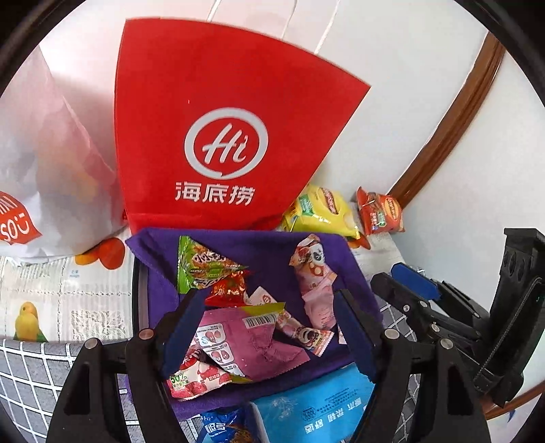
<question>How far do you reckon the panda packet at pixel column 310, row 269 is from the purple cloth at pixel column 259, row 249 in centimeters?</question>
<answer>8.1 centimeters.</answer>
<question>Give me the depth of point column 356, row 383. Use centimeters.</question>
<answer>18.3 centimeters.</answer>
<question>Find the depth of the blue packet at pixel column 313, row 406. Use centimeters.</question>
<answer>15.6 centimeters.</answer>
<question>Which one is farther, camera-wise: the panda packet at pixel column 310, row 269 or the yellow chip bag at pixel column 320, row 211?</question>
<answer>The yellow chip bag.</answer>
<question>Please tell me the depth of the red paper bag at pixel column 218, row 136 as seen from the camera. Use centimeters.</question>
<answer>18.0 centimeters.</answer>
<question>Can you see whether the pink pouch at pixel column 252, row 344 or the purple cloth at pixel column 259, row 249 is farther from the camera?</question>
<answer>The purple cloth.</answer>
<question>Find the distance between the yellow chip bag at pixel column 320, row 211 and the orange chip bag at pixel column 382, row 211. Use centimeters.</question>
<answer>22.4 centimeters.</answer>
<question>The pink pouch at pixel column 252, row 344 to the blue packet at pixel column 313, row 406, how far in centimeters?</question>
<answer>9.3 centimeters.</answer>
